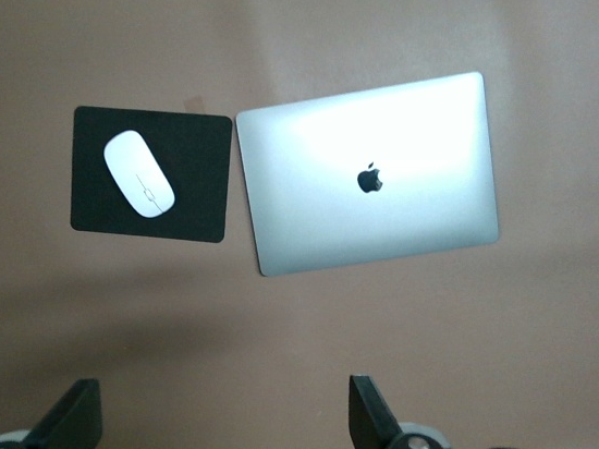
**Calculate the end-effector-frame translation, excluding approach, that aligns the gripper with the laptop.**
Roughly 151mm right and 94mm up.

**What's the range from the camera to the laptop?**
Roughly 525mm.

